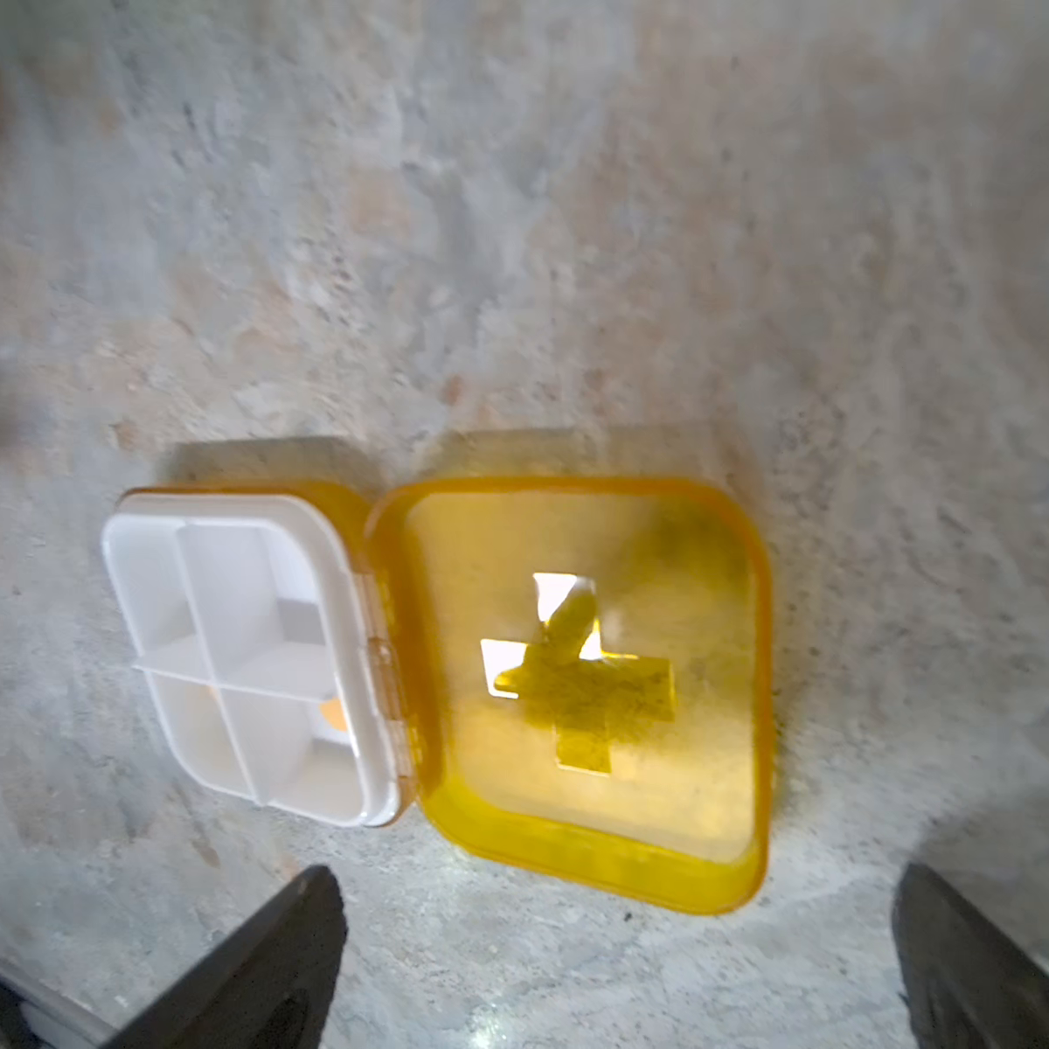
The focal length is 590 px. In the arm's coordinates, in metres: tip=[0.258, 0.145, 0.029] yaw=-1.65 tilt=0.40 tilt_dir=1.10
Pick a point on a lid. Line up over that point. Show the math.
Lid: at (577, 602)
Where the gripper would land: (650, 804)
Offset right in the image ≈ -0.014 m
Offset up in the image ≈ 0.037 m
Image right, in the arm's axes = (cos(yaw), sin(yaw)) = (cos(-1.65), sin(-1.65)) = (-0.079, -0.997)
Image up, in the arm's axes = (-sin(yaw), cos(yaw)) = (0.997, -0.079)
Move = offset right × image right + offset up × image up = -0.014 × (-0.079, -0.997) + 0.037 × (0.997, -0.079) = (0.038, 0.011) m
Target = tip + move = (0.258, 0.145) + (0.038, 0.011) = (0.296, 0.156) m
Length of the move = √(0.038² + 0.011²) = 0.040 m
Lined up to begin with (within 0.02 m)? 0.040 ≥ 0.02, so no
